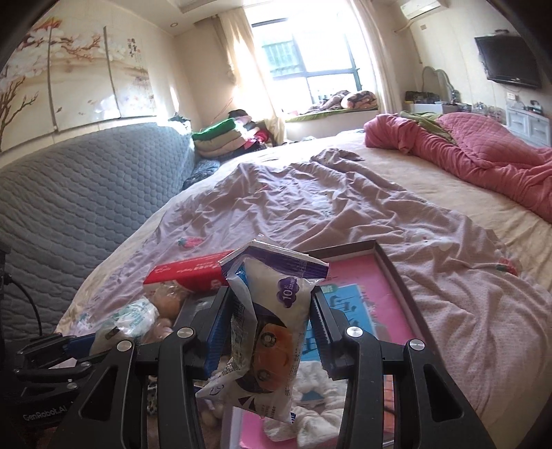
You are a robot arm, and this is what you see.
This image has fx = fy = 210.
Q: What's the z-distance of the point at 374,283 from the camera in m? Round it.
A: ~0.3 m.
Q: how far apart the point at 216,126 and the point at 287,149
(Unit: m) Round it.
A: ~0.8 m.
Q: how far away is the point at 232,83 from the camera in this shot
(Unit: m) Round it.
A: ~2.3 m.
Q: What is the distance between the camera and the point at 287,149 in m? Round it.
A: ~1.5 m.
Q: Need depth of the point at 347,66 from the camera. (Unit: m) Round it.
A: ~2.6 m.
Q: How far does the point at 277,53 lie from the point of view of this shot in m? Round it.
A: ~2.6 m.
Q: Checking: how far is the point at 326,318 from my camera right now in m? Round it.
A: ~0.1 m.
